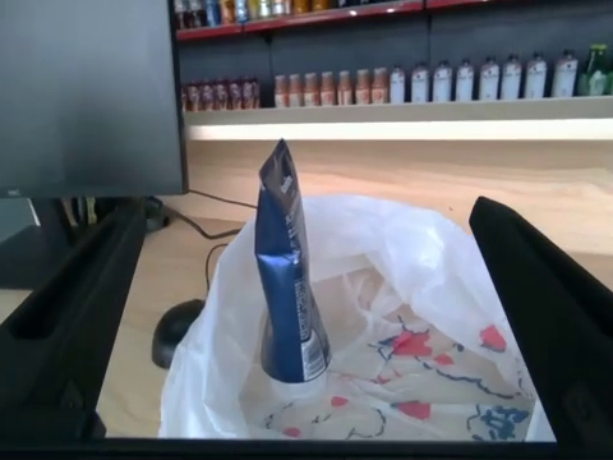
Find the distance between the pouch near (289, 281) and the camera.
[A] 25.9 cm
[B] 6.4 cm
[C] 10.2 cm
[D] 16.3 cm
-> [A] 25.9 cm
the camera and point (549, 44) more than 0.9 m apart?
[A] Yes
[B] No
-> [A] Yes
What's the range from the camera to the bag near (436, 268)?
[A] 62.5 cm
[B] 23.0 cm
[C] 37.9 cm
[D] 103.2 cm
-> [C] 37.9 cm
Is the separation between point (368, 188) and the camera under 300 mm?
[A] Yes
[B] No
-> [B] No
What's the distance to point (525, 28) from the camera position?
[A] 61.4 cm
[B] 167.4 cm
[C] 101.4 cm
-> [B] 167.4 cm
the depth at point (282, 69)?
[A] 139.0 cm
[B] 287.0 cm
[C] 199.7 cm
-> [C] 199.7 cm
